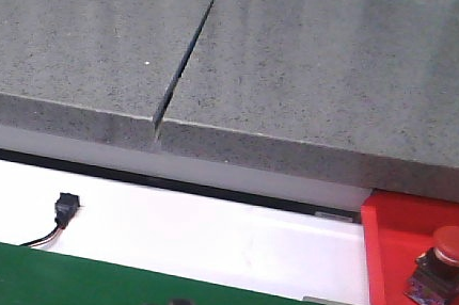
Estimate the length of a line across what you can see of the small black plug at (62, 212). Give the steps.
Actual size: about 3.5 cm
Endpoints: (56, 223), (73, 194)
Size in pixels = sqrt((73 - 56)^2 + (223 - 194)^2) = 34 px
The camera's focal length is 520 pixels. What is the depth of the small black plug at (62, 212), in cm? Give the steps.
Distance = focal length * actual size / size in pixels = 520 * 3.5 / 34 = 53.5 cm
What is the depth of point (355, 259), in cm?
51.2
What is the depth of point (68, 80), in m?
0.553
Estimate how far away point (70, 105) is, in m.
0.521
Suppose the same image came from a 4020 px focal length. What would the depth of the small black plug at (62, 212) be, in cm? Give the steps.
Distance = focal length * actual size / size in pixels = 4020 * 3.5 / 34 = 413.8 cm
